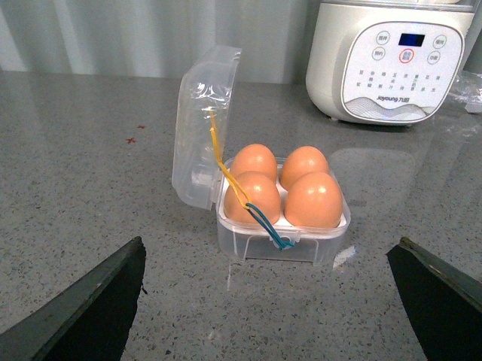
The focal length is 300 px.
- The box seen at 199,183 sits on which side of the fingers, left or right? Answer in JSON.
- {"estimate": "left"}
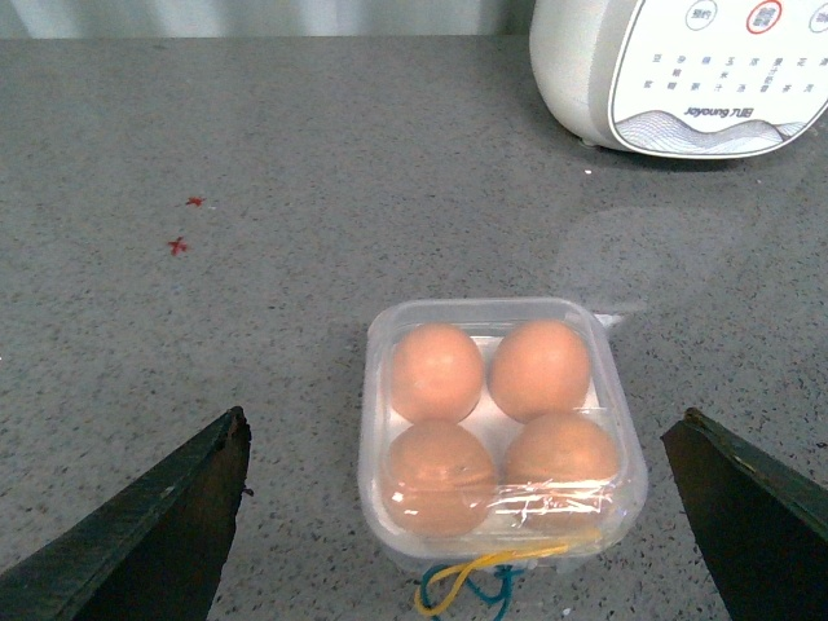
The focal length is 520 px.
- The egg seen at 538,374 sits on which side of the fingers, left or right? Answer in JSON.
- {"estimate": "right"}
